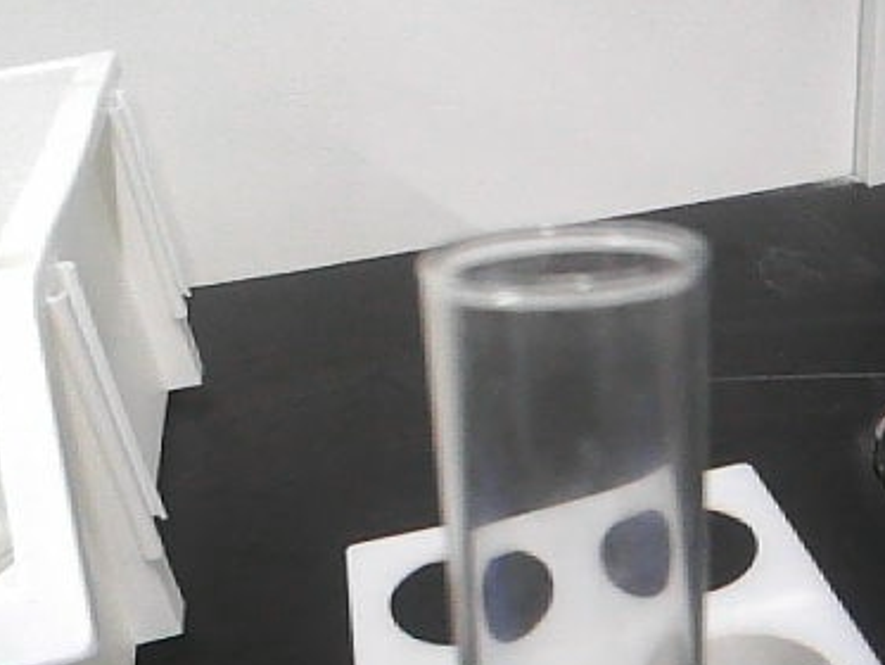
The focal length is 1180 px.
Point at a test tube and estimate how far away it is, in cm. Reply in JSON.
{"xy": [563, 331], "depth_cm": 8.1}
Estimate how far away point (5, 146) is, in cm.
39.5
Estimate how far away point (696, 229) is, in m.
0.518
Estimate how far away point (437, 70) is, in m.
0.485
